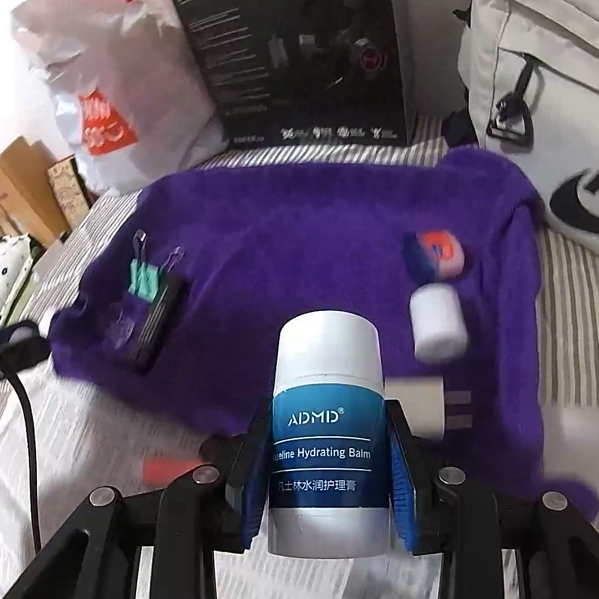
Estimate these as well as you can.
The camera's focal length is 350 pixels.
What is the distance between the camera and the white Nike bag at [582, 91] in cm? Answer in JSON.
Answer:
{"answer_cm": 13.7}
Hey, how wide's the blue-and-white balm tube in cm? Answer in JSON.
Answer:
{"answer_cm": 3.3}
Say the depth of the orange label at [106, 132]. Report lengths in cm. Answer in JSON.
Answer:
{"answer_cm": 27.9}
